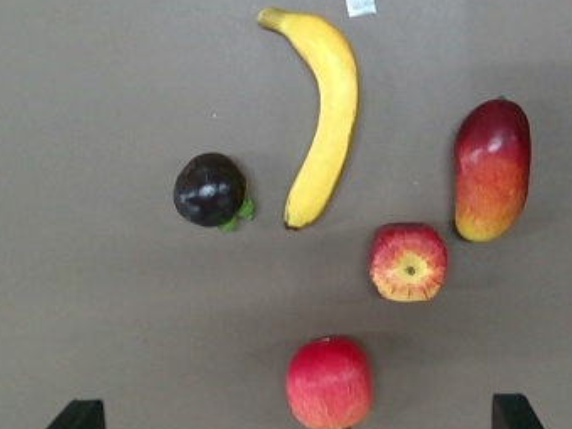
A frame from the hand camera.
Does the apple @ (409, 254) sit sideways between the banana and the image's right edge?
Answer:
yes
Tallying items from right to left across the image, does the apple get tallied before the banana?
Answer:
yes
